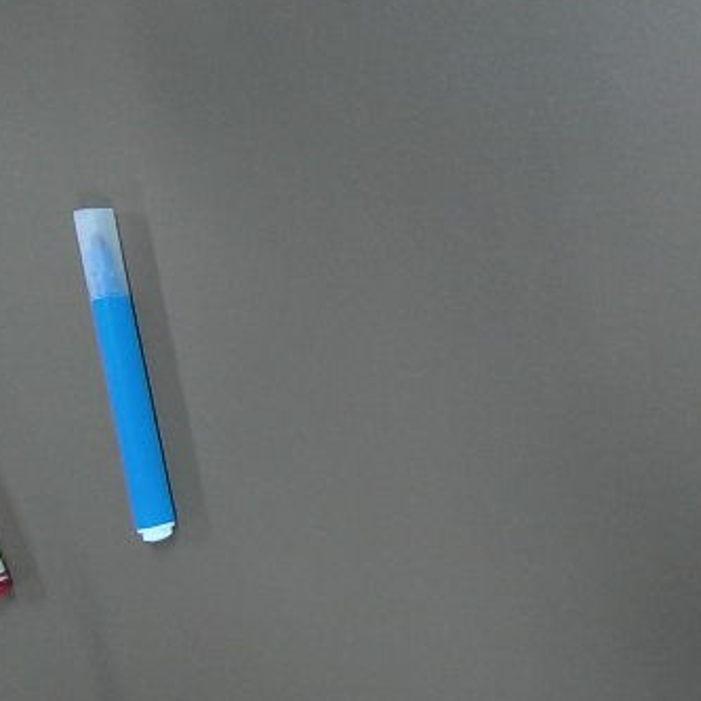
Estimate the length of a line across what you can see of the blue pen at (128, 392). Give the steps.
True size ~ 13.3 cm
Endpoints: (92, 209), (158, 539)
Size in pixels = sqrt((158 - 92)**2 + (539 - 209)**2) = 337 px
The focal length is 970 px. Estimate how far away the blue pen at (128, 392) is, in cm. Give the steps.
Depth = focal length * true size / size in pixels = 970 * 13.3 / 337 = 38.3 cm
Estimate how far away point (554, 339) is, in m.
0.36
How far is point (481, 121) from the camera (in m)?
0.36
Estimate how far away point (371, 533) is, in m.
0.38
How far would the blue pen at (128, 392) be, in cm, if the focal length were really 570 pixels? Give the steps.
Depth = focal length * true size / size in pixels = 570 * 13.3 / 337 = 22.5 cm
